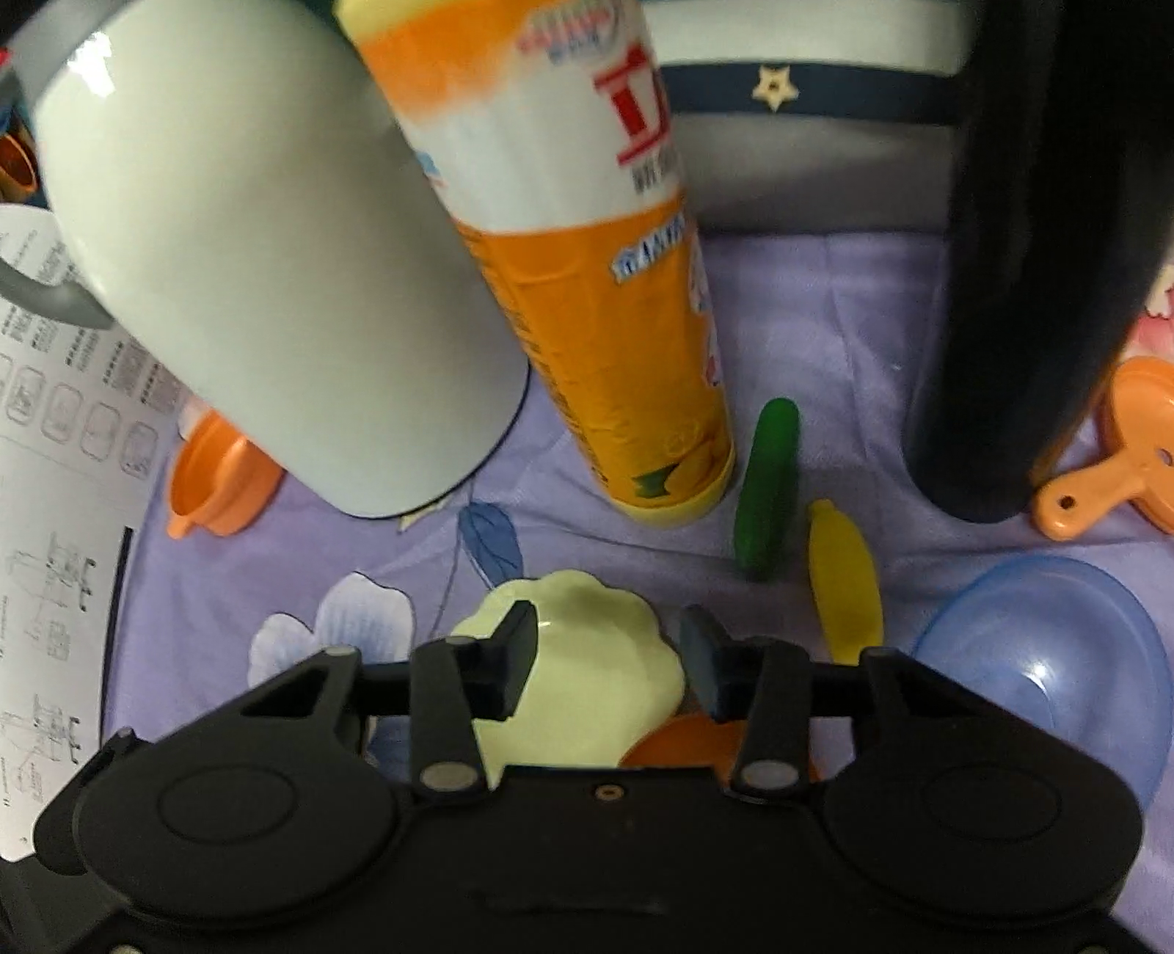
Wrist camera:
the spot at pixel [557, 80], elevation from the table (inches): 7
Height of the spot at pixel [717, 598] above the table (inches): 0
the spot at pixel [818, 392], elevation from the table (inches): 0
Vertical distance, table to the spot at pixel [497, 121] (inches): 6
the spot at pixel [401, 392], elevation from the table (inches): 2
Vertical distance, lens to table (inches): 8
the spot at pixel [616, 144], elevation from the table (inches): 6
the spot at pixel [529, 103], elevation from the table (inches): 7
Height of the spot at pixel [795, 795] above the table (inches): 5
